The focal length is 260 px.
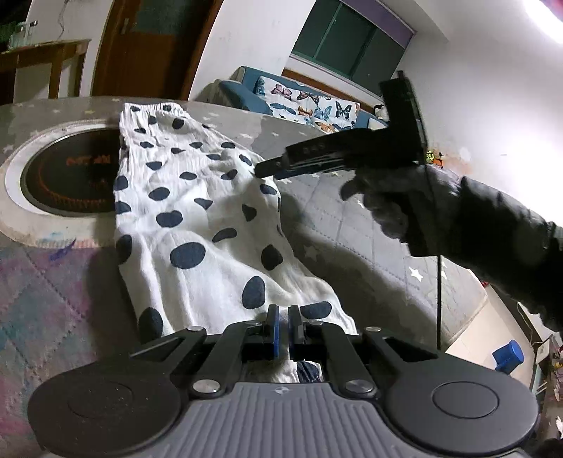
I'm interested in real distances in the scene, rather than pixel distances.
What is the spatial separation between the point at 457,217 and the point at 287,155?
0.181 meters

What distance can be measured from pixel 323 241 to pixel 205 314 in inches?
6.96

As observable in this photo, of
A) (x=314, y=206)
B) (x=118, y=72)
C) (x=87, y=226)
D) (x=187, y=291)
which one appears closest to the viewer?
(x=187, y=291)

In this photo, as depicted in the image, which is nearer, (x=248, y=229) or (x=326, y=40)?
(x=248, y=229)

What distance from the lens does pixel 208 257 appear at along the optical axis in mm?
178

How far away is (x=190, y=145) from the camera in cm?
33.5

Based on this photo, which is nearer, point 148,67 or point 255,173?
point 255,173

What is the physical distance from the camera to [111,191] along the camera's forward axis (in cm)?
23.9

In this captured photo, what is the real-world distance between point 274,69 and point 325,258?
2.376 metres

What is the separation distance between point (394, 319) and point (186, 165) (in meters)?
0.291

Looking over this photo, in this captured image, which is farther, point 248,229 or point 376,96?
point 376,96

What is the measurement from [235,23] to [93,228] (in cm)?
226.6

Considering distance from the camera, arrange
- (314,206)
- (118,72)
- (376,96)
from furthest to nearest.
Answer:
1. (376,96)
2. (118,72)
3. (314,206)

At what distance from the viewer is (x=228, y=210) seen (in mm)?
244

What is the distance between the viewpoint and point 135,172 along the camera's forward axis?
9.80 inches

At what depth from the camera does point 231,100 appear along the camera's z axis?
1.507 meters

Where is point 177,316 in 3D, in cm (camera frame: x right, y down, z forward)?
(-6.3, 4.1, 14.4)

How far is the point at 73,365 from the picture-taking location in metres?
0.109

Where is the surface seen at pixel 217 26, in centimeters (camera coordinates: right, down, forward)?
(-52.8, -177.2, 151.0)

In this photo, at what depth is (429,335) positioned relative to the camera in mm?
254

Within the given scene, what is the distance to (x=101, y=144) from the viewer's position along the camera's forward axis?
0.297m

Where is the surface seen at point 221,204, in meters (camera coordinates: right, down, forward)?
(-0.060, -0.042, 0.249)

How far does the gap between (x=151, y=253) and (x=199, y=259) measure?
0.035 m
